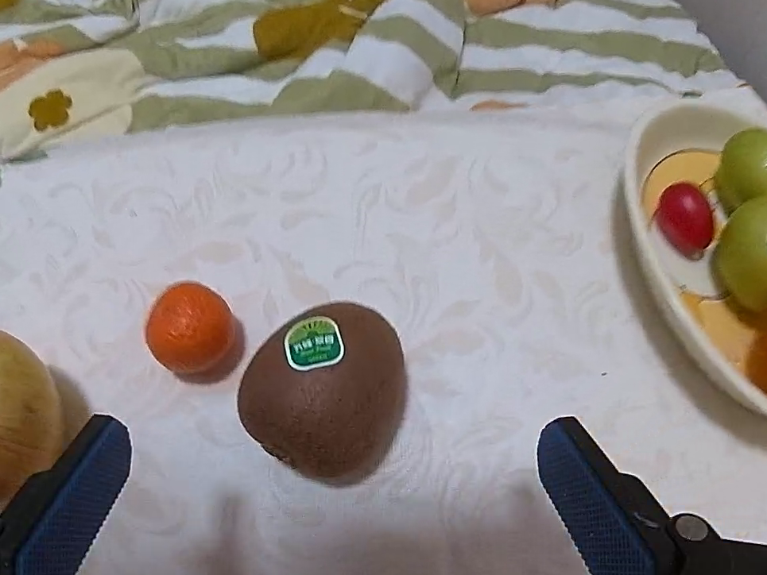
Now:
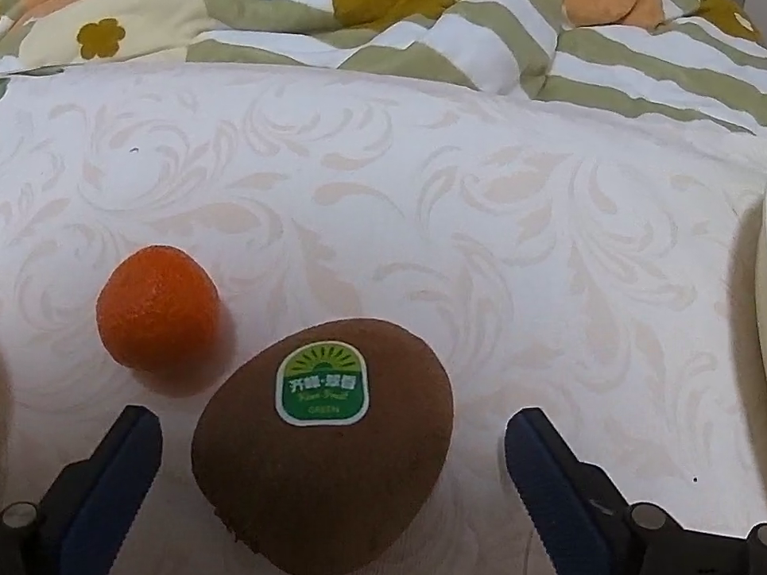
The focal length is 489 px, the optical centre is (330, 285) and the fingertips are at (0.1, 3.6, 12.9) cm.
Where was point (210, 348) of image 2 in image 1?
[230, 346]
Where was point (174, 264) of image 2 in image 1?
[197, 291]
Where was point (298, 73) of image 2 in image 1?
[246, 129]
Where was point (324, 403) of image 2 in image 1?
[317, 354]
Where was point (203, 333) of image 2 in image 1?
[225, 337]
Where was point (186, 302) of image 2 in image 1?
[211, 316]
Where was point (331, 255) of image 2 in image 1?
[301, 266]
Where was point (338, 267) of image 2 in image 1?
[308, 273]
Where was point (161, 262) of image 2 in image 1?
[188, 291]
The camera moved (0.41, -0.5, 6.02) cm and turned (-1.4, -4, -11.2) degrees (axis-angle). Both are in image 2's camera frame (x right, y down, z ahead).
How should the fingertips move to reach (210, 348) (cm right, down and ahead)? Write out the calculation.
In image 1: (230, 346)
Lens distortion: small
Without the rotation = (230, 346) rotated by (1.4, 4, 11.2) degrees = (257, 316)
Disparity in x = 257 - 210 = 47 px
Pixels from centre = 257 - 330 = -73 px
Depth = (focal length · move right - pixels from centre · move ahead) / disparity = (489 · 0.41 - (-73) · 6.02) / 47 = (200.49 - (-439.46)) / 47 = 639.95 / 47 = 13.6 cm
Right of the camera = (x - centre x) · depth / focal length = (210 - 330) · 13.6 / 489 = -3.3 cm
Down from the camera = (y - centre y) · depth / focal length = (348 - 285) · 13.6 / 489 = 1.8 cm
Offset = (right, down, depth) - fingertips = (-3.3, 1.8, 13.6) - (0.1, 3.6, 12.9) = (-3.4, -1.8, 0.7) cm
Would closing now pinch that exact spot? maybe
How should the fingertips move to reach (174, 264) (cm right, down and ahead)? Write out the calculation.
In image 1: (197, 291)
Lens distortion: small
Without the rotation = (197, 291) rotated by (1.4, 4, 11.2) degrees = (235, 257)
Disparity in x = 235 - 174 = 61 px
Pixels from centre = 235 - 330 = -95 px
Depth = (focal length · move right - pixels from centre · move ahead) / disparity = (489 · 0.41 - (-95) · 6.02) / 61 = (200.49 - (-571.9)) / 61 = 772.39 / 61 = 12.7 cm
Right of the camera ≈ -4.2 cm
Down from the camera ≈ -0.6 cm
Offset = (right, down, depth) - fingertips = (-4.2, -0.6, 12.7) - (0.1, 3.6, 12.9) = (-4.3, -4.2, -0.2) cm
Would closing now pinch that exact spot? no
